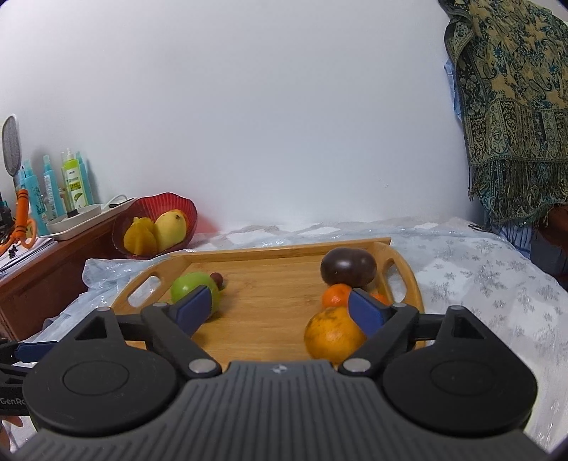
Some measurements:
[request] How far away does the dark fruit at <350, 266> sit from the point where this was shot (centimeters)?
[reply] About 27.6 cm.
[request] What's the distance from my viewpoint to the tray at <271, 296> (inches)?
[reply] Estimated at 12.7 in.
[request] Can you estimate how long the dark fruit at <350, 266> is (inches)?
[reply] It measures roughly 2.5 in.
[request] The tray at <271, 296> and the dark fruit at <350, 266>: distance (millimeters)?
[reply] Roughly 108 mm in a straight line.
